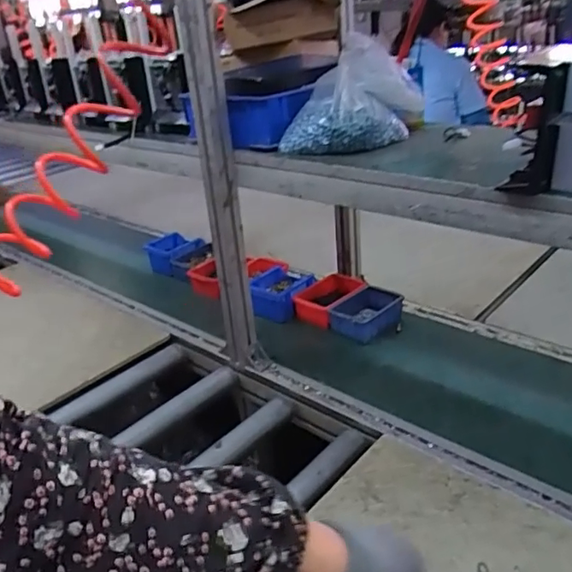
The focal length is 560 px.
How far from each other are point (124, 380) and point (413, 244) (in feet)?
2.884

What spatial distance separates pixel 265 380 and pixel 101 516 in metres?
0.709

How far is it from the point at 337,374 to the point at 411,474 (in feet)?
0.865

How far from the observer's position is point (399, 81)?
81.2 centimetres

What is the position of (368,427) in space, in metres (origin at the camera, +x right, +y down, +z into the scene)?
(0.131, 0.225, 0.896)

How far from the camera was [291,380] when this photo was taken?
101.0 cm

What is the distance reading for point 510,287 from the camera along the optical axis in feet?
4.076

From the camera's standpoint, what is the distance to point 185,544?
342 millimetres

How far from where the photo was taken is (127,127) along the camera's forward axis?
1.128 metres

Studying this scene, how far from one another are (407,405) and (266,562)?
0.622m

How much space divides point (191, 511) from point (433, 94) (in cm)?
224.9

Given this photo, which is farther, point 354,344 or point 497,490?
point 354,344

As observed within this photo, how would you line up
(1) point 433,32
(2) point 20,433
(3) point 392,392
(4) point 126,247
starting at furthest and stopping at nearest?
(1) point 433,32 > (4) point 126,247 > (3) point 392,392 > (2) point 20,433

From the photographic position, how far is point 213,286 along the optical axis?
4.253ft

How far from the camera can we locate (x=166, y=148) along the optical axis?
3.424 feet

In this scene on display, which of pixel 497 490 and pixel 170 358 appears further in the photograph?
pixel 170 358

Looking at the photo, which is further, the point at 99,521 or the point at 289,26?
the point at 289,26

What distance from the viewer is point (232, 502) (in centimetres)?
36.5

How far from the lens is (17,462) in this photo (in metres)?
0.307

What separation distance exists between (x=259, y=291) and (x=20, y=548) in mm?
911

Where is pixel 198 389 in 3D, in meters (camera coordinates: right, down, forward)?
(-0.163, 0.193, 1.052)

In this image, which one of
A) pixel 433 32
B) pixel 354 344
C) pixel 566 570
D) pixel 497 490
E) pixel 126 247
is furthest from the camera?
pixel 433 32

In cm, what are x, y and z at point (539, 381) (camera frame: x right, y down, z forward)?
(43.3, 16.3, 96.3)
